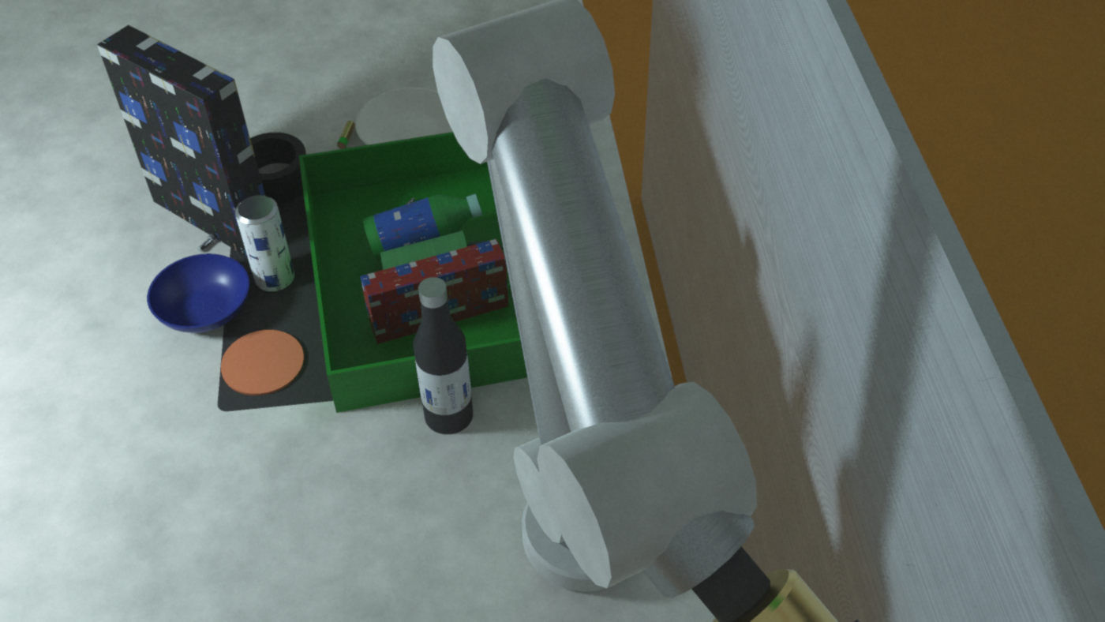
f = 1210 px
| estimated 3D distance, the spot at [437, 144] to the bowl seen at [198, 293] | 0.39 metres. |
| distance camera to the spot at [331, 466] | 1.43 metres. |
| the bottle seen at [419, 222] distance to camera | 1.59 metres. |
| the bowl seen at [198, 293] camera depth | 1.61 metres. |
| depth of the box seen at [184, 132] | 1.53 metres. |
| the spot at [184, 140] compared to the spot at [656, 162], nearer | The spot at [184, 140]. |
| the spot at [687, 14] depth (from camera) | 1.95 metres. |
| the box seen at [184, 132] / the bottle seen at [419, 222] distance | 0.32 metres. |
